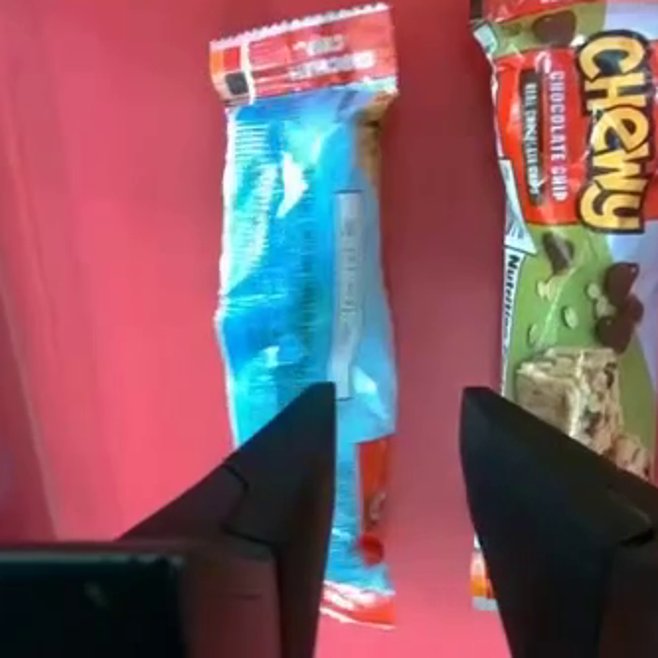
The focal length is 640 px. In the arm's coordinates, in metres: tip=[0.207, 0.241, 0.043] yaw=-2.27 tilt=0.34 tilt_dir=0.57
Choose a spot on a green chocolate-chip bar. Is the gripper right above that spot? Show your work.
Green chocolate-chip bar: at (585, 244)
Where the gripper would land: (452, 353)
Error right in the image: about 0.027 m
Error up in the image: about 0.028 m
Image right, in the arm's axes = (cos(yaw), sin(yaw)) = (cos(-2.27), sin(-2.27)) = (-0.644, -0.765)
Image up, in the arm's axes = (-sin(yaw), cos(yaw)) = (0.765, -0.644)
Move = error right * image right + error up * image up = 0.027 * (-0.644, -0.765) + 0.028 * (0.765, -0.644) = (0.004, -0.039) m
Goal = tip + move = (0.207, 0.241) + (0.004, -0.039) = (0.211, 0.202) m
Distance to move = sqrt(0.004^2 + (-0.039)^2) = 0.039 m
Lined up (within 0.02 m)? 0.039 >= 0.02, so no
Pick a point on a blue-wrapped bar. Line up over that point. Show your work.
Blue-wrapped bar: at (303, 283)
Where the gripper would land: (452, 353)
Error right in the image: about -0.022 m
Error up in the image: about 0.020 m
Image right, in the arm's axes = (cos(yaw), sin(yaw)) = (cos(-2.27), sin(-2.27)) = (-0.644, -0.765)
Image up, in the arm's axes = (-sin(yaw), cos(yaw)) = (0.765, -0.644)
Move = error right * image right + error up * image up = -0.022 * (-0.644, -0.765) + 0.020 * (0.765, -0.644) = (0.029, 0.004) m
Goal = tip + move = (0.207, 0.241) + (0.029, 0.004) = (0.236, 0.245) m
Distance to move = sqrt(0.029^2 + 0.004^2) = 0.029 m
Lined up before moving (within 0.02 m)? 0.029 >= 0.02, so no
